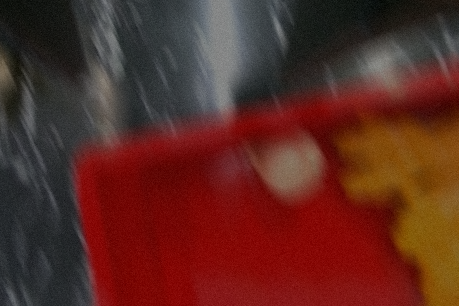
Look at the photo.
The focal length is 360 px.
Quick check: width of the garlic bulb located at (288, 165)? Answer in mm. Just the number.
47

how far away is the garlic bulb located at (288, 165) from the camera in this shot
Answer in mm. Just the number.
244

